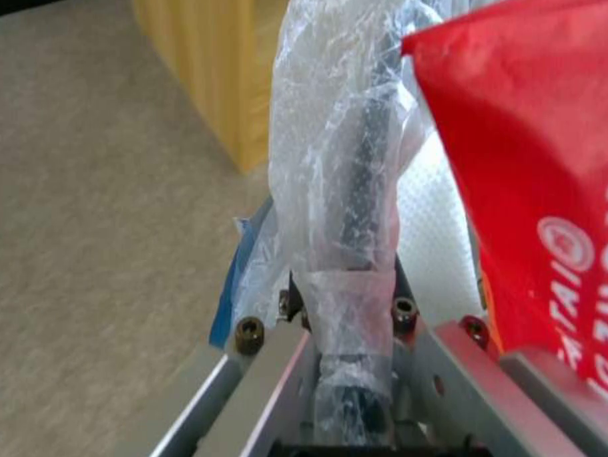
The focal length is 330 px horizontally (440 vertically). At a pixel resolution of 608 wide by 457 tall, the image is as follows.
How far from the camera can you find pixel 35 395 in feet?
1.180

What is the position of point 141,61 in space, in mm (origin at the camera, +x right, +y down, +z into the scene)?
(-310, -239, 630)

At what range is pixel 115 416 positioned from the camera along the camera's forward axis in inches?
14.23

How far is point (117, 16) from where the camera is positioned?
0.682 meters

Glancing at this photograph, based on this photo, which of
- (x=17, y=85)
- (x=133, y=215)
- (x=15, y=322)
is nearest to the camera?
(x=15, y=322)

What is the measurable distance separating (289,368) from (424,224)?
10.3cm

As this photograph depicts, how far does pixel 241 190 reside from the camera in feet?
1.728

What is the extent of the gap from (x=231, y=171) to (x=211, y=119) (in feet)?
0.246

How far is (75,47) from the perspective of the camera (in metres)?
0.619

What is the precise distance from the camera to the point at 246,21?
0.386 m

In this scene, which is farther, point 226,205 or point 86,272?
point 226,205

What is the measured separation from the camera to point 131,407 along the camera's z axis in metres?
0.368

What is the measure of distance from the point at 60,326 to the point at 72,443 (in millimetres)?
108

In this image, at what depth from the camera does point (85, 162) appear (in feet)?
1.663

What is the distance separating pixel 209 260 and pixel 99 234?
153mm

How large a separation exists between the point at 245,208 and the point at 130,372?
227mm

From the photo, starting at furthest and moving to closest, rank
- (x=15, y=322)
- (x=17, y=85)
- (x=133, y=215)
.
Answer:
(x=17, y=85) > (x=133, y=215) > (x=15, y=322)

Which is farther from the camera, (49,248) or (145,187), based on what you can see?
(145,187)

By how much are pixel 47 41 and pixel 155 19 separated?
0.211 m

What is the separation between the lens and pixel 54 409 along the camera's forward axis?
14.00 inches

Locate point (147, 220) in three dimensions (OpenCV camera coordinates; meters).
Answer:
(-0.226, -0.009, 0.478)

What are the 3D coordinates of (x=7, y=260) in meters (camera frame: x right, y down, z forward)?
(-0.381, 0.031, 0.422)

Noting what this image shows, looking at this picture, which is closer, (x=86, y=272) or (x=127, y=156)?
(x=86, y=272)
